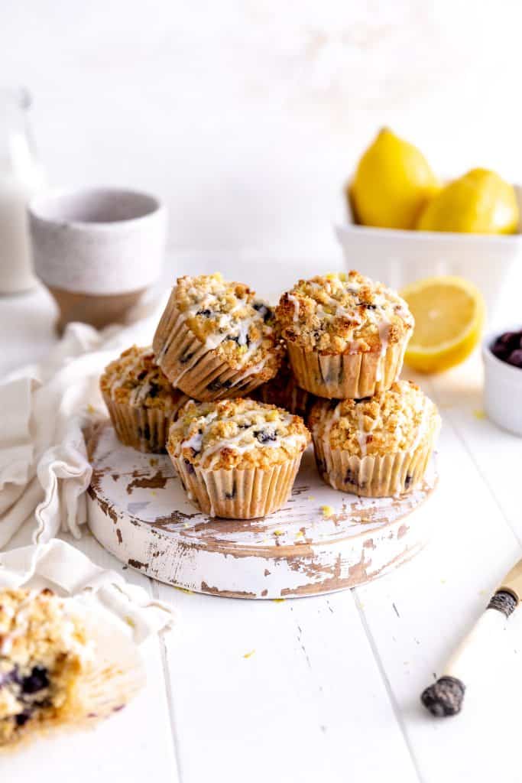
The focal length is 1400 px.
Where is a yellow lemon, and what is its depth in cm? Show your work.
Position in the image: (391, 183)
Edges: (381, 226), (401, 138)
Span in pixels = √((401 − 381)² + (226 − 138)²) = 90 px
True span ≈ 6.2 cm
Distance from the camera = focal length × true span / span in pixels = 1400 × 6.2 / 90 = 96.4 cm
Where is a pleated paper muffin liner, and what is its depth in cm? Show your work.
Position in the image: (238, 488)
Edges: (185, 487), (291, 488)
Span in pixels = √((291 − 185)² + (488 − 487)²) = 106 px
True span ≈ 5.3 cm
Distance from the camera = focal length × true span / span in pixels = 1400 × 5.3 / 106 = 70.0 cm
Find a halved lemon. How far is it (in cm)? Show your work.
Position in the image: (443, 322)
Edges: (431, 372), (453, 277)
Span in pixels = √((453 − 431)² + (372 − 277)²) = 98 px
True span ≈ 6.3 cm
Distance from the camera = focal length × true span / span in pixels = 1400 × 6.3 / 98 = 90.0 cm
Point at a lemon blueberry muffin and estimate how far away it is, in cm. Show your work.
Position in the image: (237, 455)
Edges: (166, 447), (298, 462)
Span in pixels = √((298 − 166)² + (462 − 447)²) = 133 px
True span ≈ 6.6 cm
Distance from the camera = focal length × true span / span in pixels = 1400 × 6.6 / 133 = 69.5 cm
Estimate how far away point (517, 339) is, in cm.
85.5
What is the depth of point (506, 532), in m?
0.75
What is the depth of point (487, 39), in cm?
108.8
